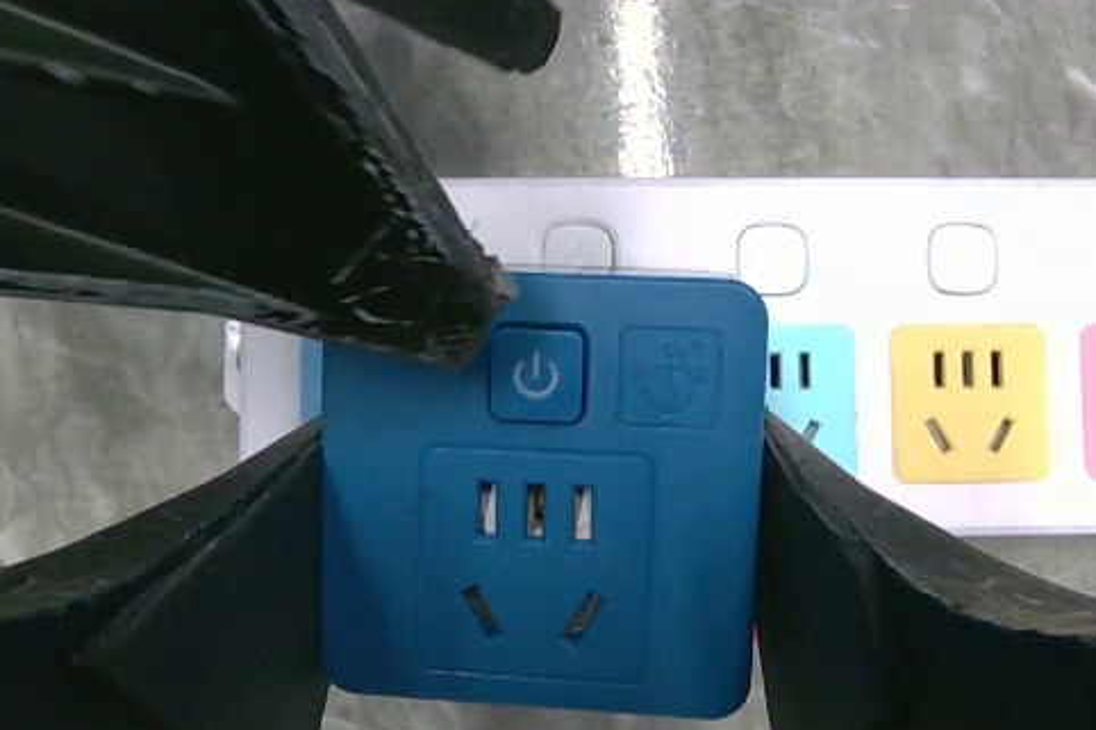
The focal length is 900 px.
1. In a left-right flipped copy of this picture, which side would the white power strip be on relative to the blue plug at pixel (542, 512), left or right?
Left
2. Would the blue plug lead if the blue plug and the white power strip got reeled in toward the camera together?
Yes
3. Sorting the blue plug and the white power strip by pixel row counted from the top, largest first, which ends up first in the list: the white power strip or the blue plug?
The blue plug
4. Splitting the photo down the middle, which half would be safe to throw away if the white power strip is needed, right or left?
Left
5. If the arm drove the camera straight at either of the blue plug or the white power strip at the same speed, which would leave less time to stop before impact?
The blue plug
